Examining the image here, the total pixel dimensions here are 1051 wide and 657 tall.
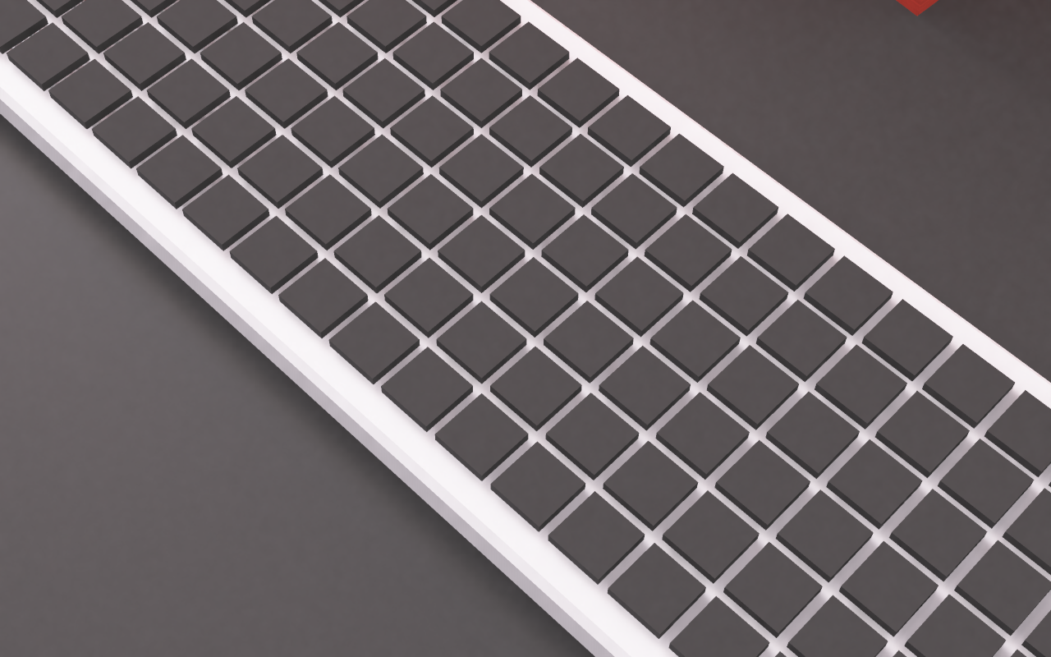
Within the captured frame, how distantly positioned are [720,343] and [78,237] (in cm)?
17.6

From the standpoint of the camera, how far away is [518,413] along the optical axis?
41.0cm

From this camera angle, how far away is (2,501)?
41.3cm

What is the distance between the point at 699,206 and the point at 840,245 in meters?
0.04

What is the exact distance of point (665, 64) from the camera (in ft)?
1.61

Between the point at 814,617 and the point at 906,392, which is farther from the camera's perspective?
the point at 906,392

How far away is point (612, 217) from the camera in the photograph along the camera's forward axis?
44.0 centimetres

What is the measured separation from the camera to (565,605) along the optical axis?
1.269 ft

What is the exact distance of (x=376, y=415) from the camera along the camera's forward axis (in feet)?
1.35

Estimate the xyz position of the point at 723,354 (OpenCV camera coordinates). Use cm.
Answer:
(5.0, 0.6, 41.9)

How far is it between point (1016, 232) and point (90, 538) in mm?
258

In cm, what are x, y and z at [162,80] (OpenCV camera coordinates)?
(-10.0, -6.9, 46.2)

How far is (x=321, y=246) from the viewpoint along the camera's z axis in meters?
0.44

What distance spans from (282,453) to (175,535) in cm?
3.3

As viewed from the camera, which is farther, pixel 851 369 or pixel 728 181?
pixel 728 181

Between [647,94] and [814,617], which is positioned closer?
[814,617]

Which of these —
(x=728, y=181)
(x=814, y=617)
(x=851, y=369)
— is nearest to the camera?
(x=814, y=617)

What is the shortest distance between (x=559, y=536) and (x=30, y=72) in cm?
20.1

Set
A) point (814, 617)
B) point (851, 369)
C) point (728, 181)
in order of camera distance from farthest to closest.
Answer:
point (728, 181), point (851, 369), point (814, 617)

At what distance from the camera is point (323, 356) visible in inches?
16.52

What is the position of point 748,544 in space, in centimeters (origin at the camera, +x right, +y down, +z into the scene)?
(5.2, 5.0, 39.1)

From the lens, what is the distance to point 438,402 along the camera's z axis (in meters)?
0.41

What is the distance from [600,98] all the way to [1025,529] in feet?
0.53
